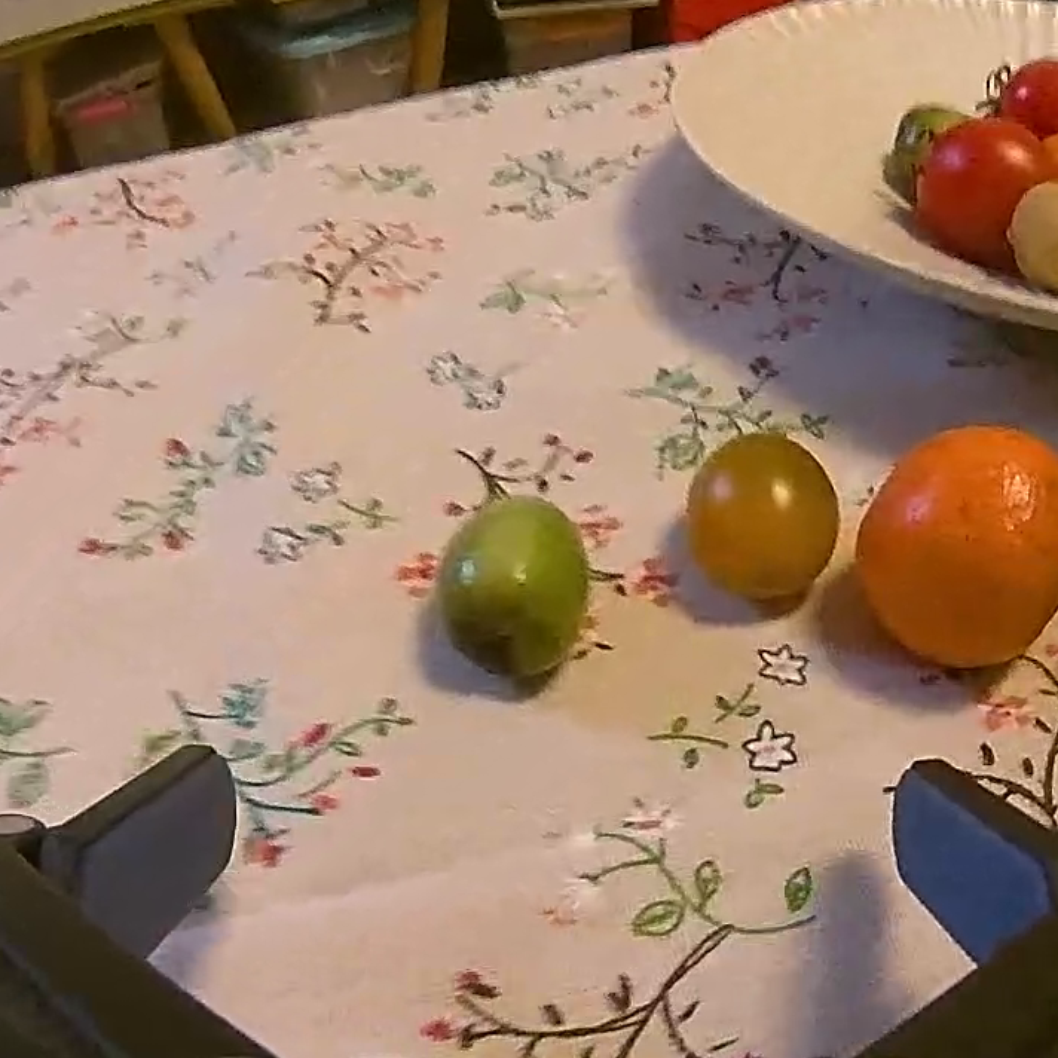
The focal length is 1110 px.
Q: If the robot picked up the floral cloth located at <48, 483> and carried it over to the white plate located at <791, 101>, would it move up or down in the image?
A: up
Q: Toward the red tomato located at <1046, 94>: must the green fruit located at <519, 563> shift left or right in the frame?
A: right
Q: Looking at the white plate located at <791, 101>, would the green fruit located at <519, 563> have to come closer to the camera or go farther from it to end up there?
A: farther
